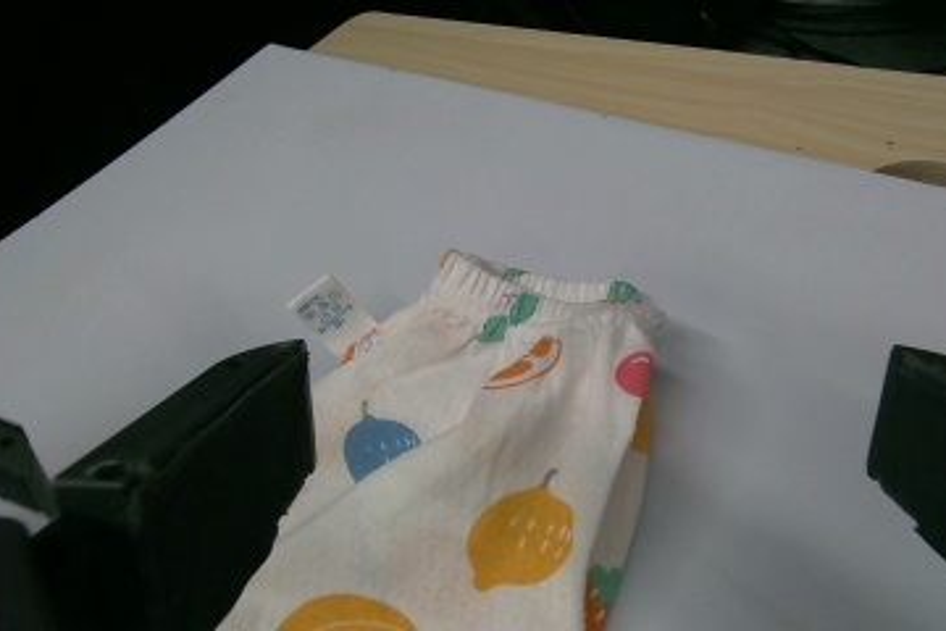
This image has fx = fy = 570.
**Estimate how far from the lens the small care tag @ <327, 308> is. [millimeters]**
219 mm

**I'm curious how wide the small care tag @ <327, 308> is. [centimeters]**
2.7 cm

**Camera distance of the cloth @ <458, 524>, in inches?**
6.6 in

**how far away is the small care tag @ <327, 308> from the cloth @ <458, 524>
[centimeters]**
10.0 cm

